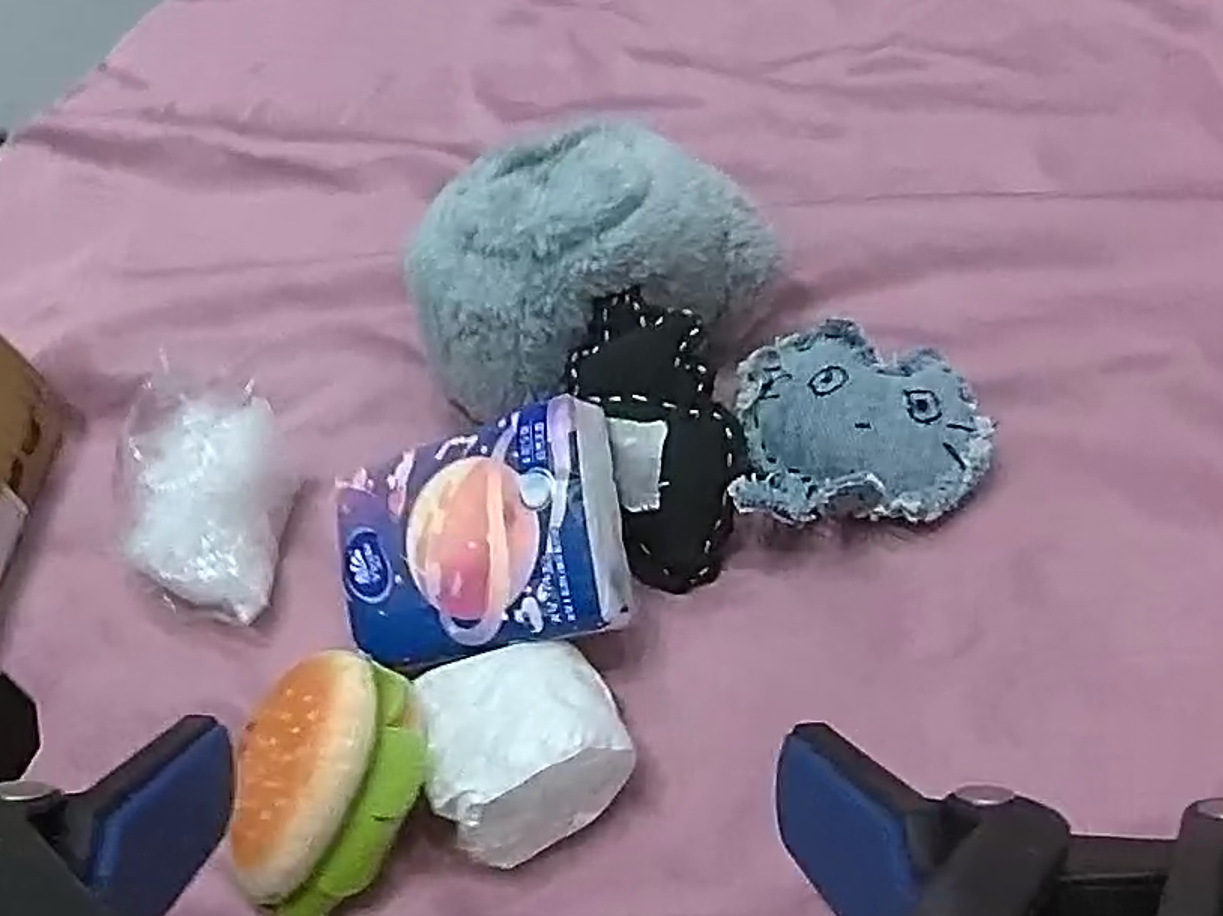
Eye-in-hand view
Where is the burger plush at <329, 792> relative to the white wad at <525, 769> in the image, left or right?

left

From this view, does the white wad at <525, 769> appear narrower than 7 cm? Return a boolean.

true

